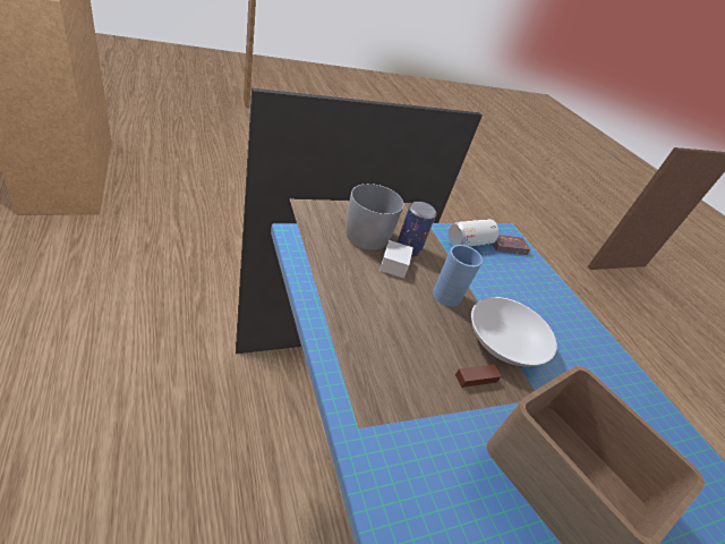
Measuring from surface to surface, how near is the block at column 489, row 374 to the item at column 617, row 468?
roughly 7.5 centimeters
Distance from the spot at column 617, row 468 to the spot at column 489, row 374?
roughly 24.7 centimeters
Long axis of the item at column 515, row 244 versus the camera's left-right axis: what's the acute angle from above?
roughly 7 degrees
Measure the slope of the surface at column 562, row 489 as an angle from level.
roughly 90 degrees
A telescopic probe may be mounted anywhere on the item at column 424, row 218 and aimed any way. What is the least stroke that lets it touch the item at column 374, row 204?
roughly 1.3 centimeters
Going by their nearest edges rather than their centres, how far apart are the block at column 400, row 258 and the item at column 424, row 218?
roughly 1.3 centimeters
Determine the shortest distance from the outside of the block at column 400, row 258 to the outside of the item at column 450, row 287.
roughly 7.0 centimeters
